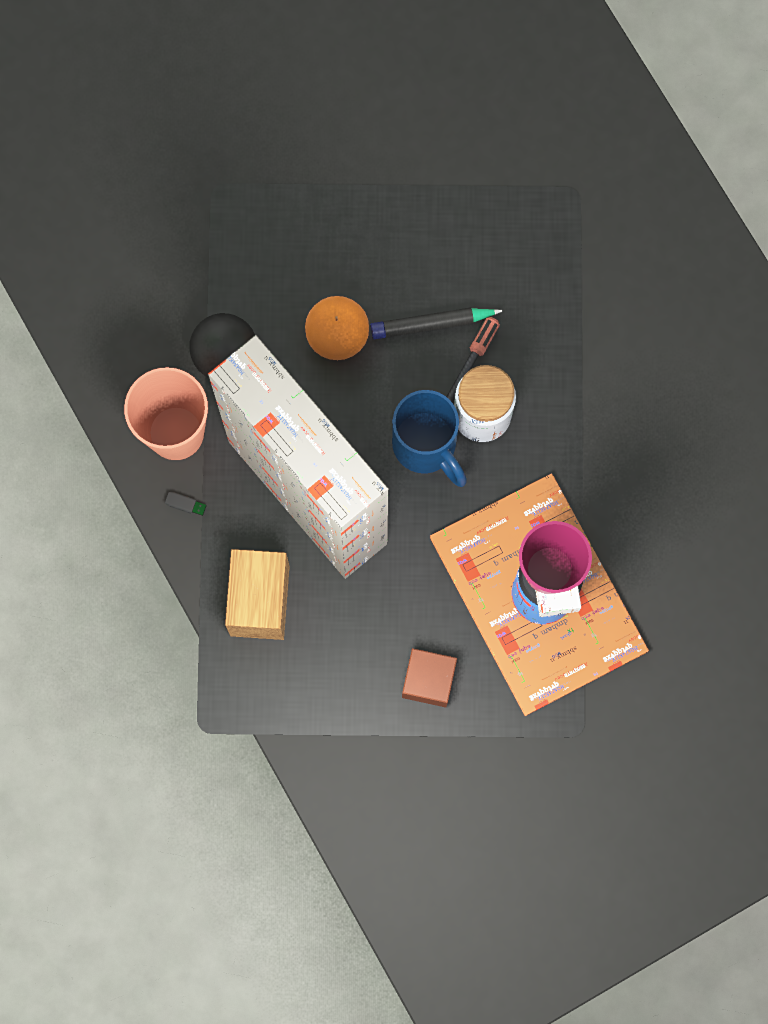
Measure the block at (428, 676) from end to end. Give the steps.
Physical size ~ 5.2 cm
Opposite edges: (423, 702), (434, 653)
Apparent size = sqrt((434 - 423)**2 + (702 - 653)**2) = 50 px
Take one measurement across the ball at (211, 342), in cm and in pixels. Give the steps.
Physical size ~ 6.8 cm
Opposite edges: (192, 360), (239, 317)
Apparent size = sqrt((239 - 192)**2 + (360 - 317)**2) = 64 px
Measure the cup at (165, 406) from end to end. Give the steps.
Physical size ~ 9.2 cm
Opposite edges: (158, 453), (172, 368)
Apparent size = sqrt((172 - 158)**2 + (453 - 368)**2) = 86 px
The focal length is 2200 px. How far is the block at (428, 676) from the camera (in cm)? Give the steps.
Distance = focal length * physical size / apparent size = 2200 * 5.2 / 50 = 228.8 cm
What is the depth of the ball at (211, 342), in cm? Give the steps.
Distance = focal length * physical size / apparent size = 2200 * 6.8 / 64 = 233.8 cm
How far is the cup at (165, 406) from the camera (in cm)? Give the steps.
Distance = focal length * physical size / apparent size = 2200 * 9.2 / 86 = 235.3 cm
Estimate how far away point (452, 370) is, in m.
2.397
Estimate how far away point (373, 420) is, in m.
2.386
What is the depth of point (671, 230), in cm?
242.9
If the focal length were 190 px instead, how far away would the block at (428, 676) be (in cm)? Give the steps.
Distance = focal length * physical size / apparent size = 190 * 5.2 / 50 = 19.8 cm
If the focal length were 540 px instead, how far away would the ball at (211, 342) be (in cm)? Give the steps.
Distance = focal length * physical size / apparent size = 540 * 6.8 / 64 = 57.4 cm
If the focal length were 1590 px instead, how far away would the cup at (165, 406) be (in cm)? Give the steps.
Distance = focal length * physical size / apparent size = 1590 * 9.2 / 86 = 170.1 cm
